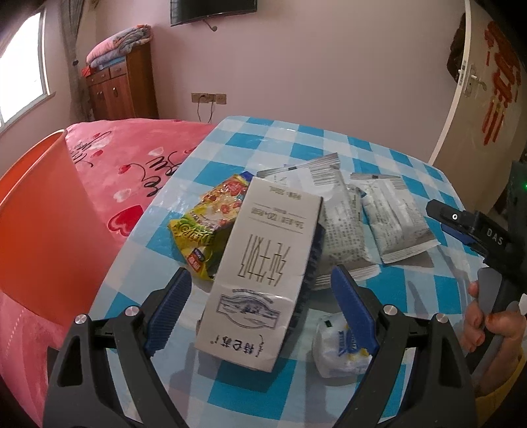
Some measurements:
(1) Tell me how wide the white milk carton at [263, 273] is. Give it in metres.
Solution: 0.060 m
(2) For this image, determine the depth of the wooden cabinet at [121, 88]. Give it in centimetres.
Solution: 123.6 cm
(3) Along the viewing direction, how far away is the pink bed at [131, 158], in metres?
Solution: 0.505 m
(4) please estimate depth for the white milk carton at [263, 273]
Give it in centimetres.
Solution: 12.3 cm
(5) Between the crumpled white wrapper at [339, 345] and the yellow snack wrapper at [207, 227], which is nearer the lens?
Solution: the crumpled white wrapper
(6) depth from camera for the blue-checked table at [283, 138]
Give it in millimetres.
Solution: 363 mm
